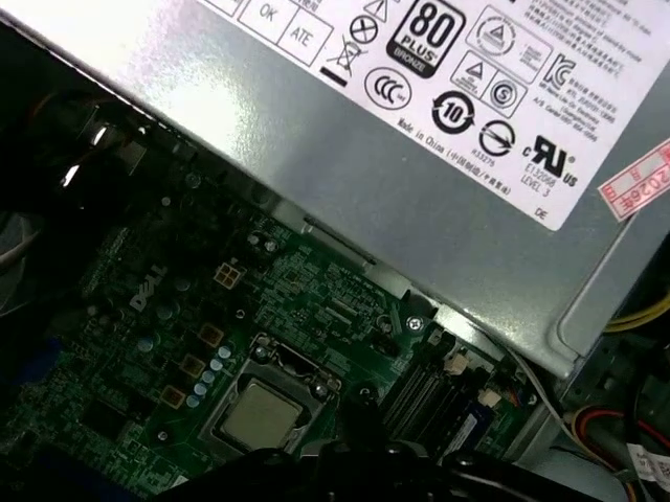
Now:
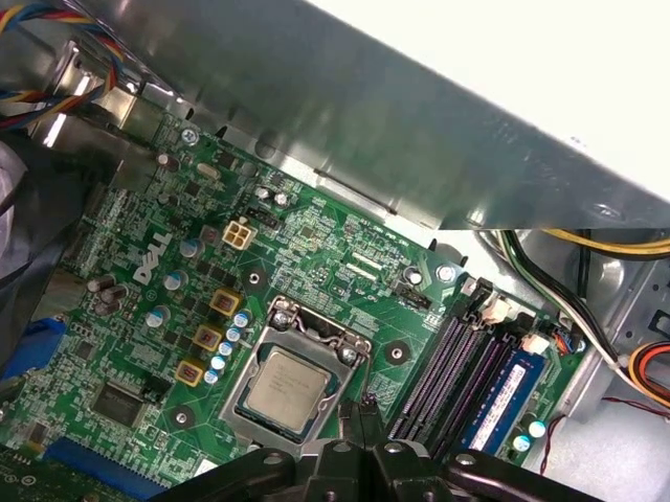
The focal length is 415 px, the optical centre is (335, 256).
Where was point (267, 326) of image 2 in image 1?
[248, 358]
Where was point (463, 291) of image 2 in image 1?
[430, 340]
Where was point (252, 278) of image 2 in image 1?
[239, 314]
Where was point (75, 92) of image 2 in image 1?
[94, 141]
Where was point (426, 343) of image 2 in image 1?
[392, 386]
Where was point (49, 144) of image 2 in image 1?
[65, 184]
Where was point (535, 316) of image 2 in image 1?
[492, 370]
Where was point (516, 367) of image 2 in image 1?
[470, 416]
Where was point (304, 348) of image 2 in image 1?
[280, 381]
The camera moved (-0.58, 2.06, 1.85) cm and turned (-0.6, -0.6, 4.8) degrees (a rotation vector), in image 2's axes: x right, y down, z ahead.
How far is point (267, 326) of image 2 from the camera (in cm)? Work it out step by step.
Match in image 1: (248, 358)
Lens distortion: small
With the camera's turn undone = (248, 358) rotated by (0.6, 0.6, -4.8) degrees = (261, 360)
Parallax in y = 360 - 326 = 34 px
Pixels from centre = 360 - 256 = 104 px
Depth = (focal length · move down - pixels from centre · move ahead) / parallax = (415 · 2.06 - 104 · 1.85) / 34 = (854.9 - 192.4) / 34 = 662.5 / 34 = 19.5 cm
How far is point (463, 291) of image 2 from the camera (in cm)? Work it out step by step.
Match in image 1: (430, 340)
Lens distortion: small
With the camera's turn undone = (430, 340) rotated by (0.6, 0.6, -4.8) degrees = (441, 327)
Parallax in y = 327 - 291 = 36 px
Pixels from centre = 327 - 256 = 71 px
Depth = (focal length · move down - pixels from centre · move ahead) / parallax = (415 · 2.06 - 71 · 1.85) / 36 = (854.9 - 131.35) / 36 = 723.55 / 36 = 20.1 cm
